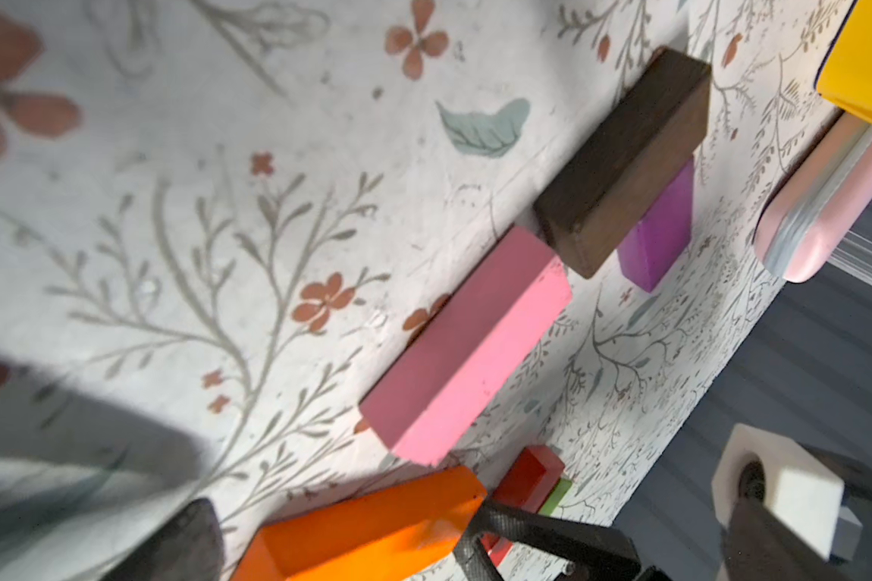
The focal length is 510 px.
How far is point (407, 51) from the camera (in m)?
0.085
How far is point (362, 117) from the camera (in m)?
0.086
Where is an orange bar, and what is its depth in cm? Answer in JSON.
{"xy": [319, 562], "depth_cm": 12.4}
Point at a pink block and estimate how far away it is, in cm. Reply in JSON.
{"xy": [450, 372], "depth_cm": 12.3}
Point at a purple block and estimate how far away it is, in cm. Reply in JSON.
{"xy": [657, 240], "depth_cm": 18.2}
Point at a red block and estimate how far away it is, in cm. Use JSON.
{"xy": [536, 470], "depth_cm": 23.7}
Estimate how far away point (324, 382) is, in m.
0.113
